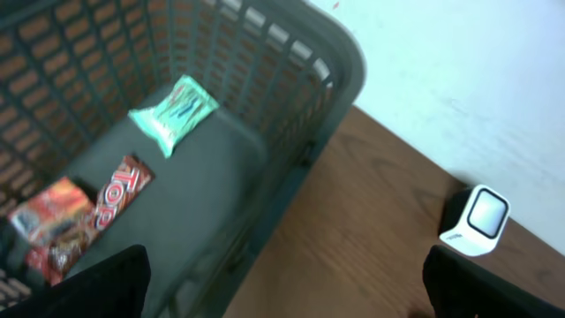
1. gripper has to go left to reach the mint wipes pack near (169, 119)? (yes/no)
Yes
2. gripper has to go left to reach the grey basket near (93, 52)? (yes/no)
Yes
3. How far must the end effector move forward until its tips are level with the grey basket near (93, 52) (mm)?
254 mm
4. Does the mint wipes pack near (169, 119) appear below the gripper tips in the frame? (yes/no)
No
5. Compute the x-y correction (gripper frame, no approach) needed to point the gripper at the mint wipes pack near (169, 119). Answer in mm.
Left: 175 mm, down: 66 mm
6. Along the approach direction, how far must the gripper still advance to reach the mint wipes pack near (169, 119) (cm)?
34.7 cm
